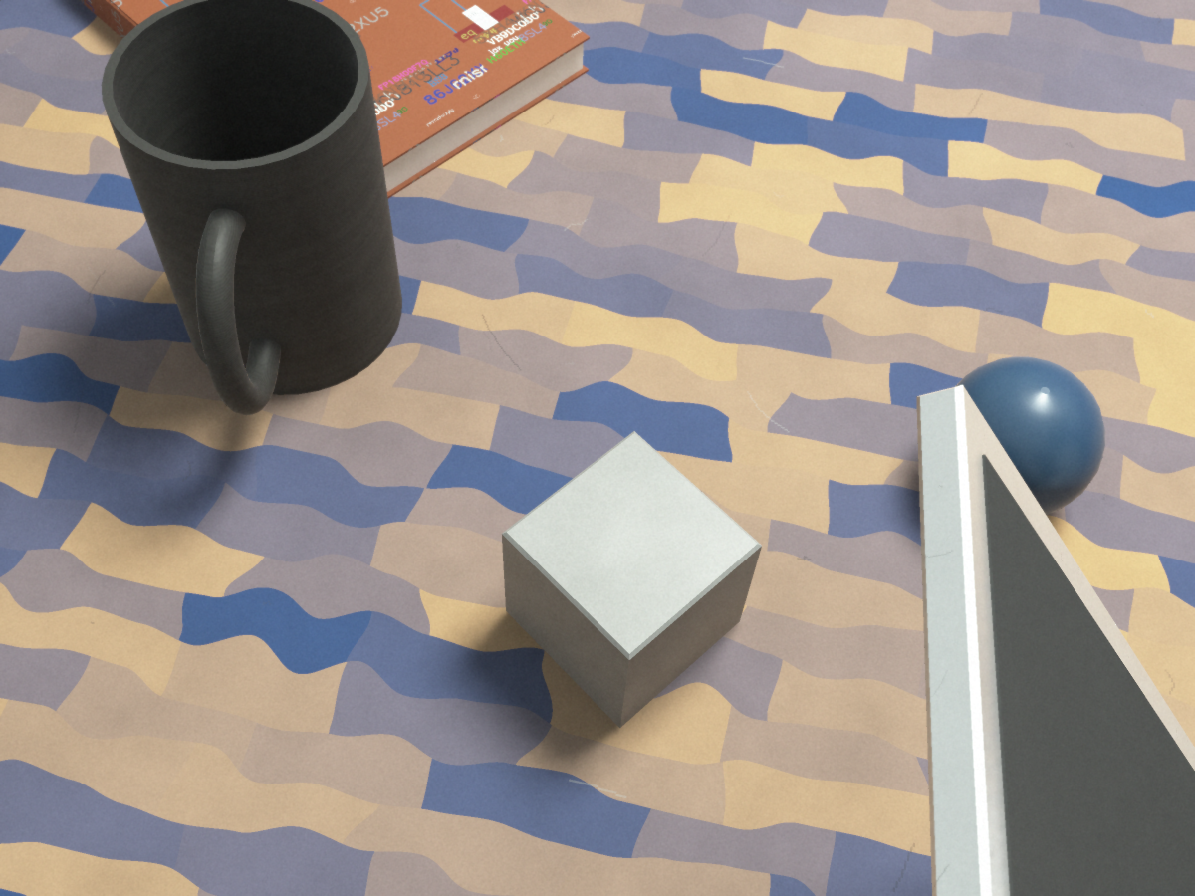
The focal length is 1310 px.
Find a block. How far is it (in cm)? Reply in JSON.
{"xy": [627, 575], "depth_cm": 34.9}
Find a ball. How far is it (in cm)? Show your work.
Location: (1042, 424)
Edge pixels: (1001, 359), (1089, 482)
Size in pixels = sqrt((1089 - 1001)^2 + (482 - 359)^2) = 151 px
Physical size: about 4.5 cm
Depth = focal length * physical size / size in pixels = 1310 * 4.5 / 151 = 39.0 cm
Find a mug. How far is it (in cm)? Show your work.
Location: (264, 207)
Edge pixels: (151, 232), (380, 148)
Size in pixels = sqrt((380 - 151)^2 + (232 - 148)^2) = 244 px
Physical size: about 7.2 cm
Depth = focal length * physical size / size in pixels = 1310 * 7.2 / 244 = 38.7 cm
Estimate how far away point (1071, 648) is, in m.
0.24
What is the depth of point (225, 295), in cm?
35.3
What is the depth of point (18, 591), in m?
0.40
